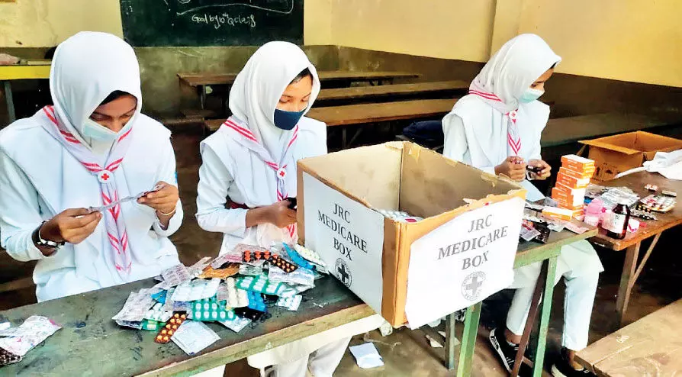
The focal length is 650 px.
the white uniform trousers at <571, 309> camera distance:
181cm.
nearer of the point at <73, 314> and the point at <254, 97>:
The point at <73, 314>.
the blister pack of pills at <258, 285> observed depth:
122cm.
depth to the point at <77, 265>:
148cm.
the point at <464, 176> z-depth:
129cm.
